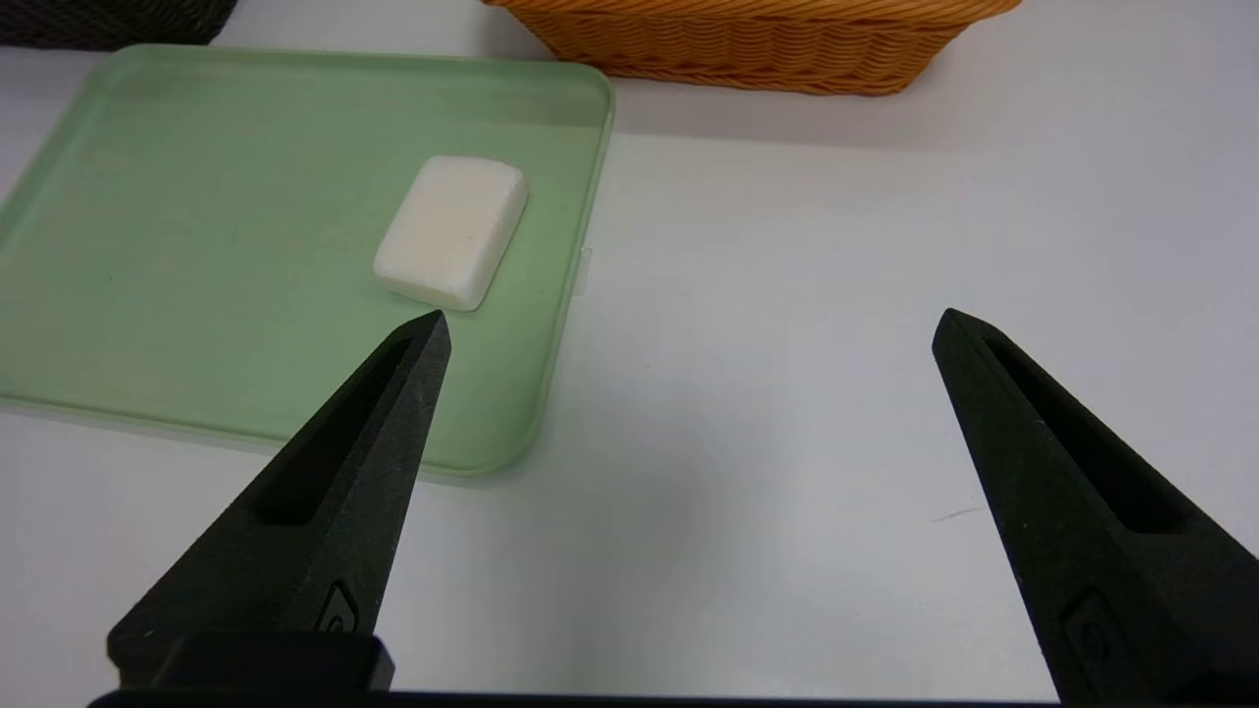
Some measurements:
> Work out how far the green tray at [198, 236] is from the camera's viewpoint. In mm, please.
That's 392 millimeters.
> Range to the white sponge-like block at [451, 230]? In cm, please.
Its depth is about 34.1 centimeters.
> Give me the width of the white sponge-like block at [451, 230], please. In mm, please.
Just about 62 millimeters.
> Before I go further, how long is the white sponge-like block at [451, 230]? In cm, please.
It measures roughly 8.8 centimeters.
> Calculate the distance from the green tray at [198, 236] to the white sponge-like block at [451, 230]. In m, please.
My estimate is 0.181 meters.
